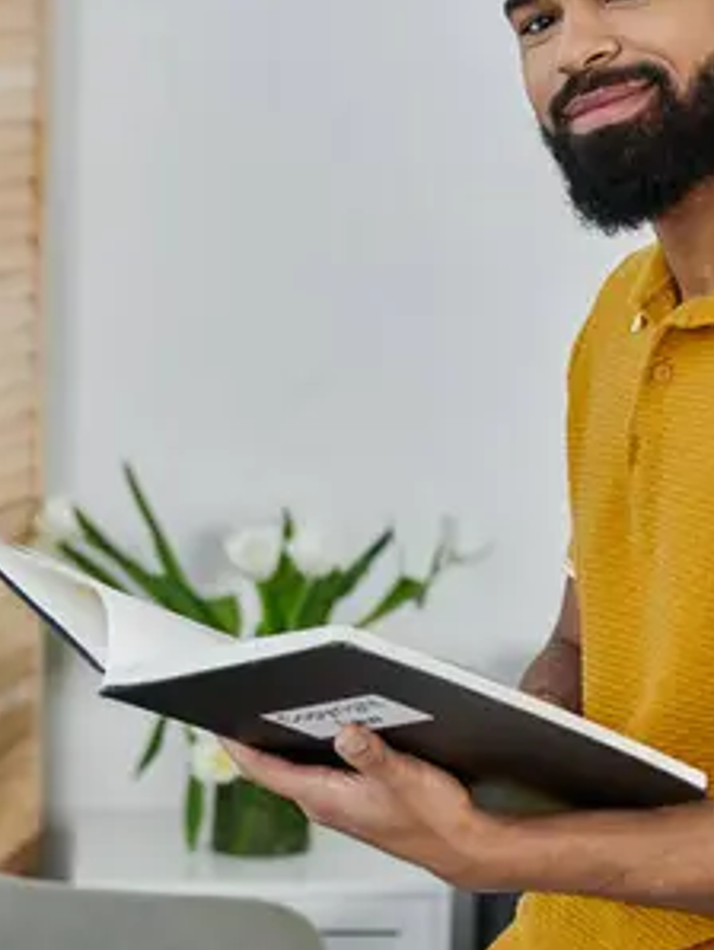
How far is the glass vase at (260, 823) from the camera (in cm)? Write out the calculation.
Edge pixels: (211, 820), (308, 820)
True size ≈ 12.6 cm
Size in the image = 308 − 211 = 97 px
Focal length ≈ 2920 px
Depth = focal length × true size ÷ size in the image = 2920 × 12.6 ÷ 97 = 379.3 cm
